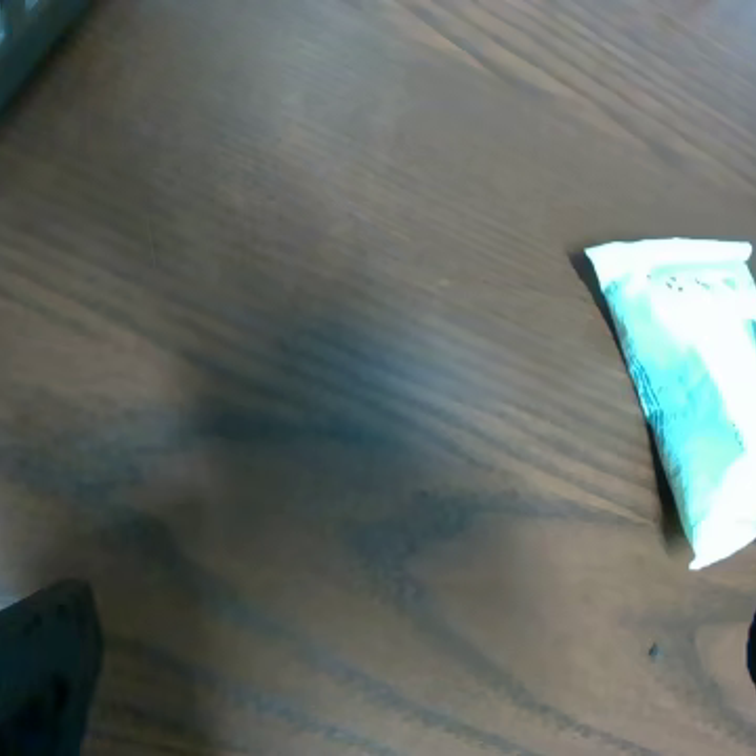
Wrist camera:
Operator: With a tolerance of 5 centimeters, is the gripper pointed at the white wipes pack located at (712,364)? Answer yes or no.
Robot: No
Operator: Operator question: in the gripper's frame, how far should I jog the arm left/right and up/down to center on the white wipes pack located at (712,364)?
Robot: Right: 10.4 centimeters, then down: 2.8 centimeters
